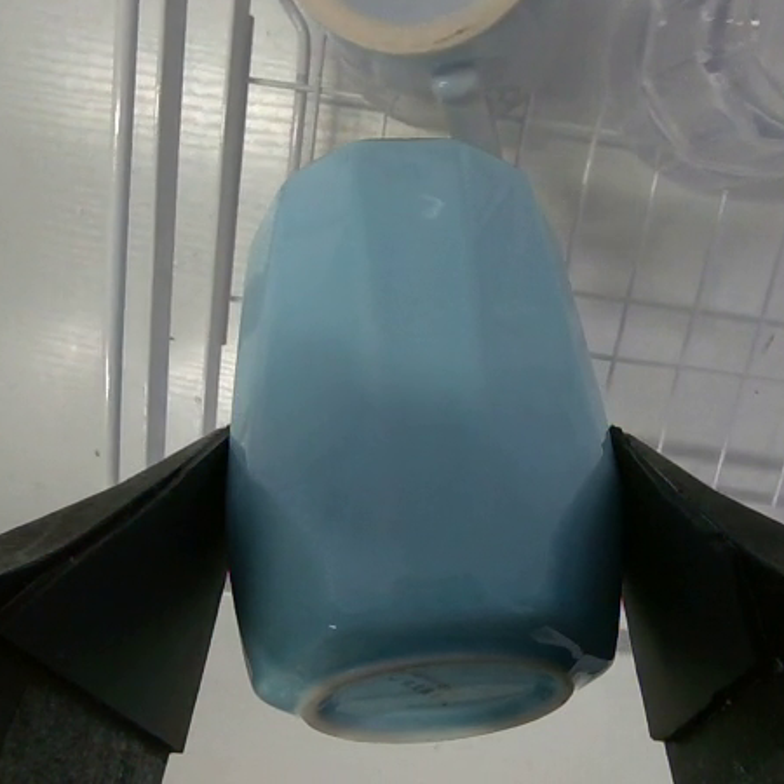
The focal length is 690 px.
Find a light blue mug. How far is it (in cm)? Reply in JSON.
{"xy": [424, 488], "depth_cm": 10.6}
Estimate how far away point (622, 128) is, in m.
0.29
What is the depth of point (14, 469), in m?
0.35
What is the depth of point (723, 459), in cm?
32.8
